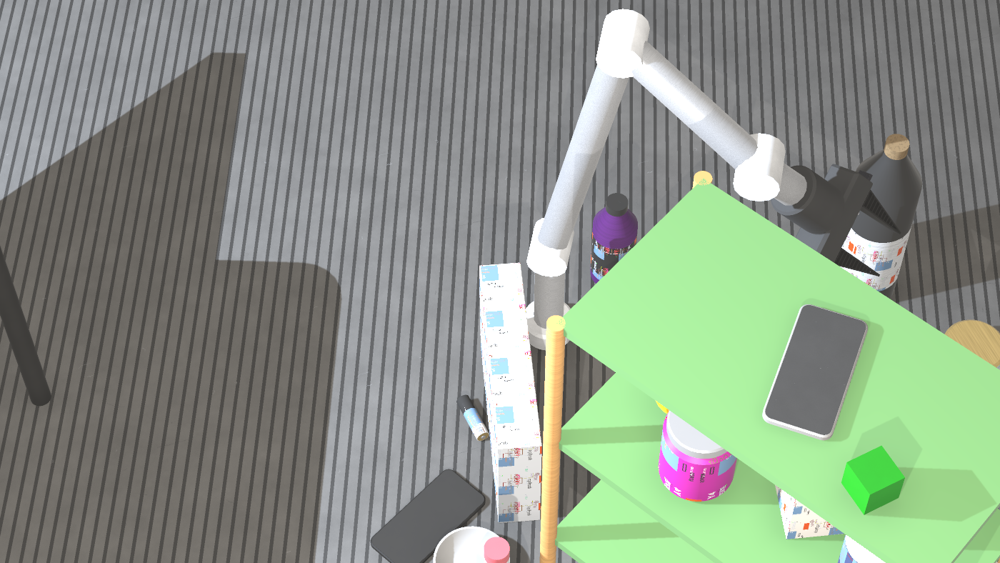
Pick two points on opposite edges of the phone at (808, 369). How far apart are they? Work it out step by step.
Actual size ≈ 6.9 cm
Endpoints: (781, 360), (849, 383)
Apparent size = √((849 − 781)² + (383 − 360)²) = 72 px
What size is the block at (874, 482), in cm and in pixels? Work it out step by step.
Actual size ≈ 5.2 cm
Endpoints: (857, 457), (888, 502)
Apparent size = √((888 − 857)² + (502 − 457)²) = 55 px
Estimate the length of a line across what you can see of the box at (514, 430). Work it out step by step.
Actual size ≈ 33.1 cm
Endpoints: (498, 264), (523, 520)
Apparent size = √((523 − 498)² + (520 − 264)²) = 257 px
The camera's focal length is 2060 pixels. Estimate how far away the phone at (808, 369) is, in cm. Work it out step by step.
Depth = focal length × actual size / apparent size = 2060 × 6.9 / 72 = 197.4 cm
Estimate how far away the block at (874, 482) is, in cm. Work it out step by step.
Depth = focal length × actual size / apparent size = 2060 × 5.2 / 55 = 194.8 cm
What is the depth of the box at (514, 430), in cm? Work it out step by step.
Depth = focal length × actual size / apparent size = 2060 × 33.1 / 257 = 265.3 cm
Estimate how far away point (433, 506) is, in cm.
266.8
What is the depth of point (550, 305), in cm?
274.6
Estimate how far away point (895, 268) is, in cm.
279.3
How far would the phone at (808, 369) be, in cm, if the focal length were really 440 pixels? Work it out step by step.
Depth = focal length × actual size / apparent size = 440 × 6.9 / 72 = 42.2 cm
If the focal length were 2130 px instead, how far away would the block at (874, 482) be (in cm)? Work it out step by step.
Depth = focal length × actual size / apparent size = 2130 × 5.2 / 55 = 201.4 cm
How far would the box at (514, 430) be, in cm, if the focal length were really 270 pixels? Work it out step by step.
Depth = focal length × actual size / apparent size = 270 × 33.1 / 257 = 34.8 cm
